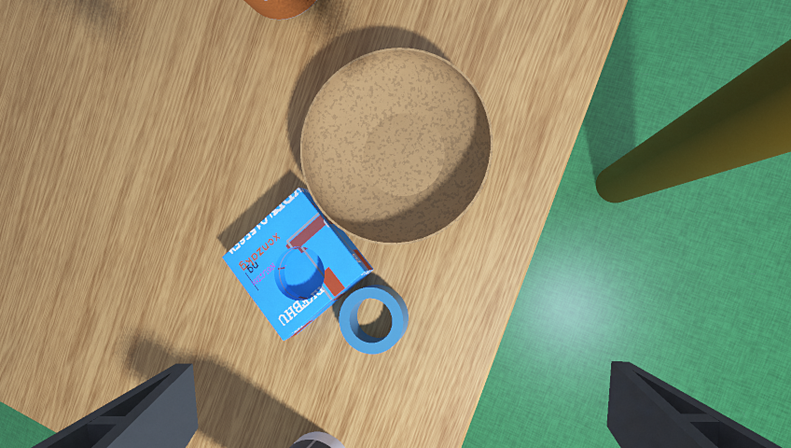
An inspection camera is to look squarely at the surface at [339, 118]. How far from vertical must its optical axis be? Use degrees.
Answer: 37°.
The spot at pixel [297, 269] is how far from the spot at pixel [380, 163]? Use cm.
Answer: 10.3 cm.
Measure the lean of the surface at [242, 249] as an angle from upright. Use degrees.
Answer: 90°.
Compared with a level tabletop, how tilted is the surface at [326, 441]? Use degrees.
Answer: 89°.
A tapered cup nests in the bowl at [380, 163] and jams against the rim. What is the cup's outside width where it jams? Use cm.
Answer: 13.1 cm.
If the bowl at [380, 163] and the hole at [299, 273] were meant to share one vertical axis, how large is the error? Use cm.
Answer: 11.4 cm.
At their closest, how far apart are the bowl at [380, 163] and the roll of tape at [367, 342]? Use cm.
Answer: 3.5 cm.
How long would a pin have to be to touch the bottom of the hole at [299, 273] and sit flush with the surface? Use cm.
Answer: 1.7 cm.
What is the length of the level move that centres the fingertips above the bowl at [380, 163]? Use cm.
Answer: 11.3 cm.
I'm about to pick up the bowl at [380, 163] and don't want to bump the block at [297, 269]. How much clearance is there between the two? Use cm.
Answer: 0.8 cm.
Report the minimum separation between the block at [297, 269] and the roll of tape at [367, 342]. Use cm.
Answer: 0.5 cm.
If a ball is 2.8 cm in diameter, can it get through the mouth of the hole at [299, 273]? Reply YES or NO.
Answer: YES.
